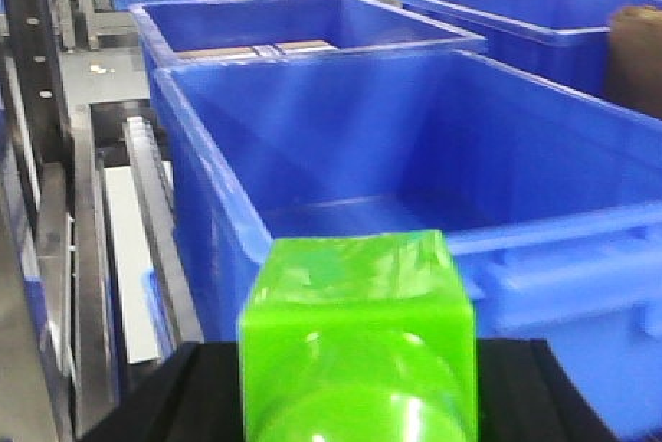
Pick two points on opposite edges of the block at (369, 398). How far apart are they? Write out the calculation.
True size ≈ 3.2 cm
Edges: (242, 405), (477, 393)
Apparent size = √((477 − 242)² + (405 − 393)²) = 235 px
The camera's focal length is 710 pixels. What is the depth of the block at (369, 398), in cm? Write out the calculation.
Distance from the camera = focal length × true size / apparent size = 710 × 3.2 / 235 = 9.7 cm
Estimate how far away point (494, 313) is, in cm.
33.6
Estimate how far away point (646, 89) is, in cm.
76.4
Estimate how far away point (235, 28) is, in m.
1.124
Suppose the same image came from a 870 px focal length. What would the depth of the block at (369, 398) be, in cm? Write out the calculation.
Distance from the camera = focal length × true size / apparent size = 870 × 3.2 / 235 = 11.8 cm
